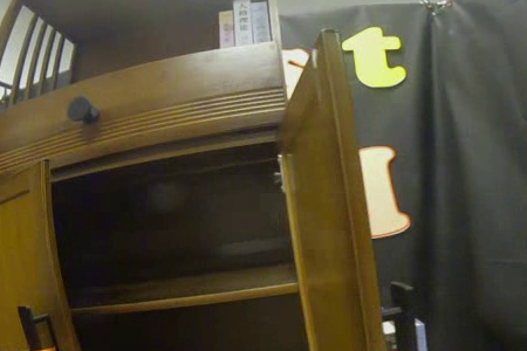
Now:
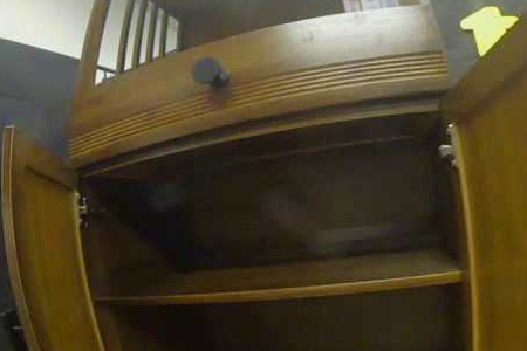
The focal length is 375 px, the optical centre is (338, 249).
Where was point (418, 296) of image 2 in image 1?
[286, 306]
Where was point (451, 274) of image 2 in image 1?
[290, 285]
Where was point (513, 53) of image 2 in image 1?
[301, 98]
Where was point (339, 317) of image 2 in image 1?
[215, 329]
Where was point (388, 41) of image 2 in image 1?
[234, 78]
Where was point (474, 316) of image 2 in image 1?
[307, 324]
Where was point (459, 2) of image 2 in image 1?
[345, 23]
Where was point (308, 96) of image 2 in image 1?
[162, 132]
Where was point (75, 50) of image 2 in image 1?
out of view
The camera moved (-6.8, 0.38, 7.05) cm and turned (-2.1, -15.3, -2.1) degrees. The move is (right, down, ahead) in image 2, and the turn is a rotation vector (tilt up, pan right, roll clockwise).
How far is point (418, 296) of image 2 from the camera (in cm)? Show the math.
In image 1: (286, 306)
Lens distortion: too large to triangulate
Depth ≈ 80.2 cm
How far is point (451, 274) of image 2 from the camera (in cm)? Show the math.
In image 1: (290, 285)
Lens distortion: too large to triangulate
Depth ≈ 43.9 cm
